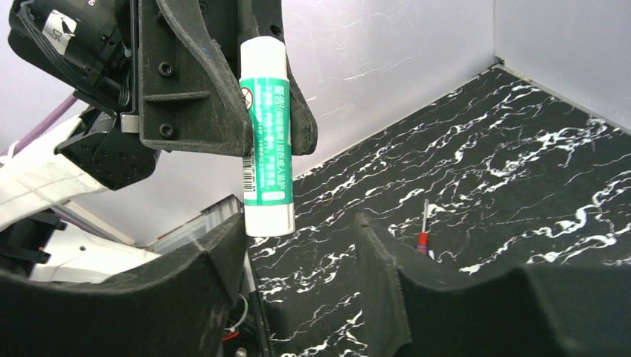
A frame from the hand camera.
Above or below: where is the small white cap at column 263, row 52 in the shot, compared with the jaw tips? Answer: The small white cap at column 263, row 52 appears above the jaw tips in the shot.
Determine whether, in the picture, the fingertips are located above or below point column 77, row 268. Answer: The fingertips appear above point column 77, row 268 in the picture.
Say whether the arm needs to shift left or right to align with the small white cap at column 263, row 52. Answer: Left, no doubt.
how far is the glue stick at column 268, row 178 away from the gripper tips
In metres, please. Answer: 0.038 metres.
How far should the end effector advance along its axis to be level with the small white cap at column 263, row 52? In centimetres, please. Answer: Approx. 3.2 centimetres.
